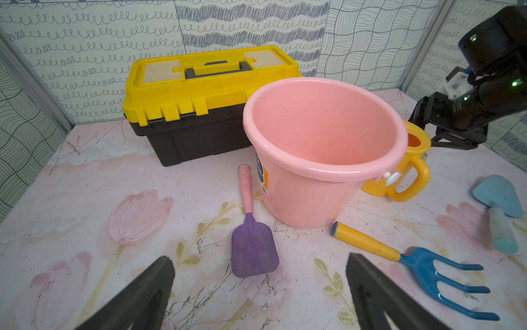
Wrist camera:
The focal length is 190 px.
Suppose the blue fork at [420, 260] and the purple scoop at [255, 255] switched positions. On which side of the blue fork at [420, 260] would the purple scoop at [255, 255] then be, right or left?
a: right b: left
a
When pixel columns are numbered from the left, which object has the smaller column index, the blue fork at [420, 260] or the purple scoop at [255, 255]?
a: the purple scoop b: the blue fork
a
